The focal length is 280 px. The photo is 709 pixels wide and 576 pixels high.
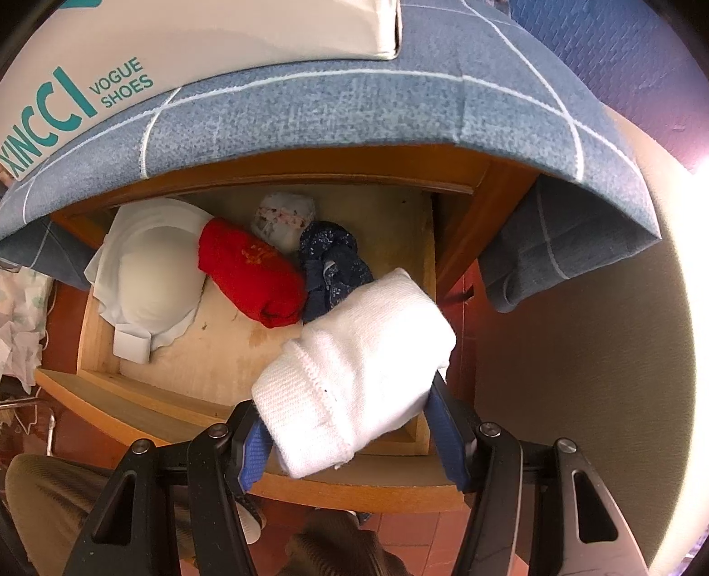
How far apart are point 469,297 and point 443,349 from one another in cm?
45.8

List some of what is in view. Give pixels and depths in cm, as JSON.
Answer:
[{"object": "small pale floral roll", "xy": [284, 218], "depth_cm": 25.3}, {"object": "wooden drawer", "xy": [182, 390], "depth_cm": 23.8}, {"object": "white padded bra", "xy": [155, 277], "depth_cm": 23.0}, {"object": "blue checked cloth", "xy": [332, 114], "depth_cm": 5.5}]

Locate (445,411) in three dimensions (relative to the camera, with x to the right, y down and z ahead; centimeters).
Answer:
(3.0, 4.0, 8.2)

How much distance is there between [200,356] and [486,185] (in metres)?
0.288

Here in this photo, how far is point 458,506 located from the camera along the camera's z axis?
0.099 m

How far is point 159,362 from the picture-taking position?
0.813ft

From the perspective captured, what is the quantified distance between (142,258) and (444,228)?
11.44 inches

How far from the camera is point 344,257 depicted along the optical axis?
9.07 inches

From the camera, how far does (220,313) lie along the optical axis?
26.6 centimetres

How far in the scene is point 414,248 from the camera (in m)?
0.261

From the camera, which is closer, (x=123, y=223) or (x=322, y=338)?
(x=322, y=338)

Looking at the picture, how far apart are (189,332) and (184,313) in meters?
0.022

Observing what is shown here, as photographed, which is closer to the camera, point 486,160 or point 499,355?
point 486,160

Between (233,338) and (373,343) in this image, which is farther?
(233,338)

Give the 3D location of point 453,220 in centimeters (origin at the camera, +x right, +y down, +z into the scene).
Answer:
(7.0, -4.8, 18.7)

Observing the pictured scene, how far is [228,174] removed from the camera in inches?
5.71

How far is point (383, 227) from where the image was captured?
0.957 ft

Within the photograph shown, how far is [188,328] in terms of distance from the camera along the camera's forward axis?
10.28 inches
